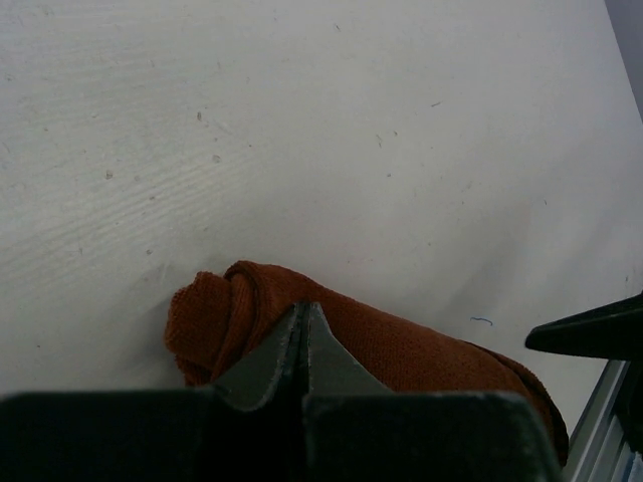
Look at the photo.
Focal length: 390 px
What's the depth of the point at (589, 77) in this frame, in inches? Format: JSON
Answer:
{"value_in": 16.3}
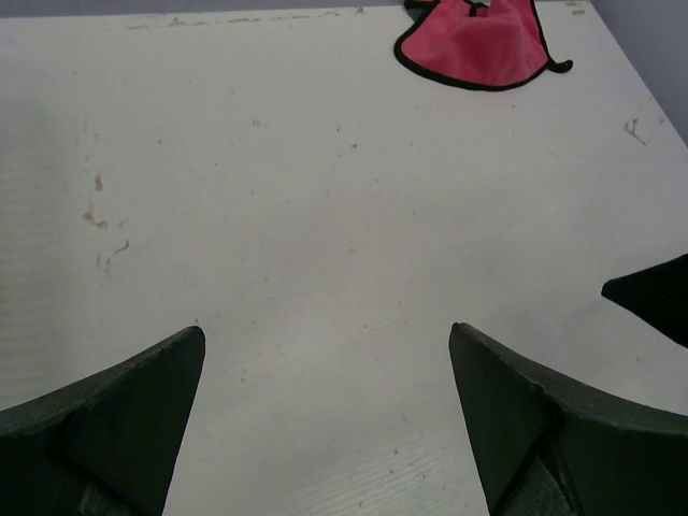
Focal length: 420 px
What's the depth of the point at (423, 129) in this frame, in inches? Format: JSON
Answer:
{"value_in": 19.6}
